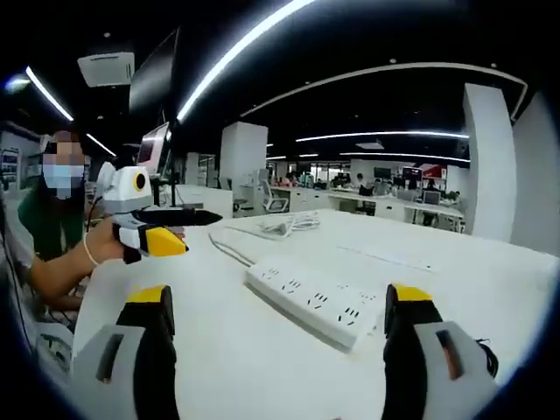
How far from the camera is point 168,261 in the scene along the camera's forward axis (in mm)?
324

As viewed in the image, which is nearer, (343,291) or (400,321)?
(400,321)

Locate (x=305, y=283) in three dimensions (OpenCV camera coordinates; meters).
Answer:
(0.036, 0.101, 0.236)

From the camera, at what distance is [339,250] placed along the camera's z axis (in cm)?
44.6

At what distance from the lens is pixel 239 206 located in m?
4.101

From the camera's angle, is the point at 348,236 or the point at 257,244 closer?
the point at 257,244

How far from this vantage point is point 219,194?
7.064 ft

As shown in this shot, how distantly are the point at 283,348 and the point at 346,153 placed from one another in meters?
5.683

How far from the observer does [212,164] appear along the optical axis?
5.464 m

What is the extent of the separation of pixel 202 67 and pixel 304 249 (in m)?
3.410

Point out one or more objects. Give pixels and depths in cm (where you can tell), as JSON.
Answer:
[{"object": "person", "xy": [52, 236]}, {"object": "power strip", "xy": [315, 302], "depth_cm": 19.7}]

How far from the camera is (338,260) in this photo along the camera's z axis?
38.8 centimetres

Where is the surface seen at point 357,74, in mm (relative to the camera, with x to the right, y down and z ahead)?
(1227, -2109, 2156)

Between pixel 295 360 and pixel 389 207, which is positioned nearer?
pixel 295 360

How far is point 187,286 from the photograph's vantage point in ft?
0.822

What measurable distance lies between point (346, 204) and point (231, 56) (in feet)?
9.701

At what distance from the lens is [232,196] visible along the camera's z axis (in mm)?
2239

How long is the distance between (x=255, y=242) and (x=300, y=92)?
12.362 feet
